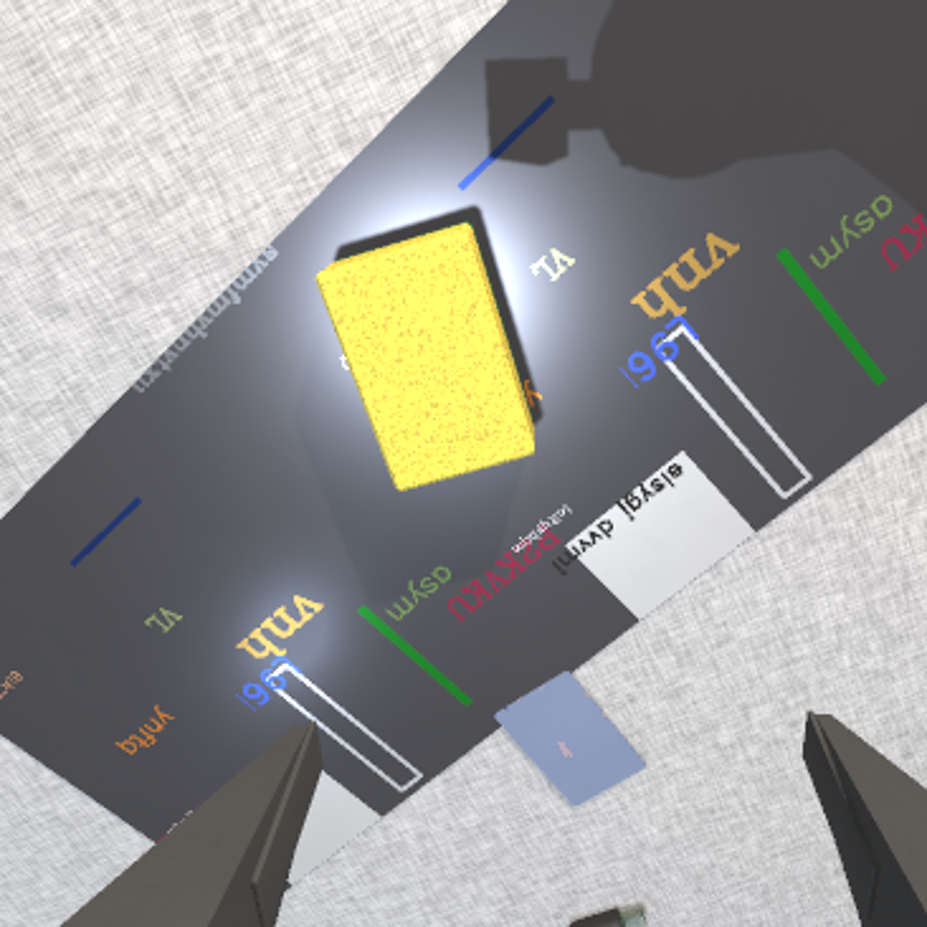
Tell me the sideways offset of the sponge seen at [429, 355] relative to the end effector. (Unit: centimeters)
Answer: 6 cm left
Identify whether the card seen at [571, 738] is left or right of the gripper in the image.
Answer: right
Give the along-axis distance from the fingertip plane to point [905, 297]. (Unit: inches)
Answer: 13 in
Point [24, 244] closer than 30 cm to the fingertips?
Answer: no
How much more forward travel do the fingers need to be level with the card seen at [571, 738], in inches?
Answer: 13 in
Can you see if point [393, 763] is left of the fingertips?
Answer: yes
